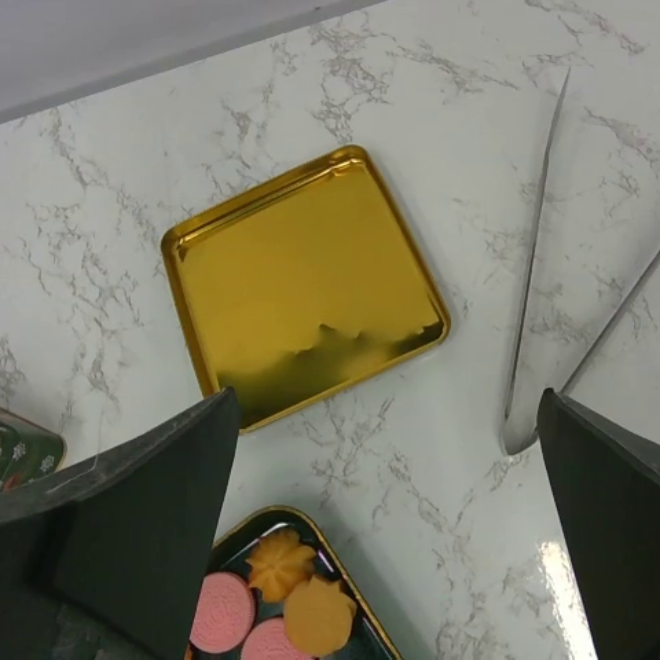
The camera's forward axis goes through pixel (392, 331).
### Where is the plain orange cookie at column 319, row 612 located with respect to the camera? Answer as x, y, z in cm, with axes x right, y up, z backward.
[-4.2, -16.2, -30.7]

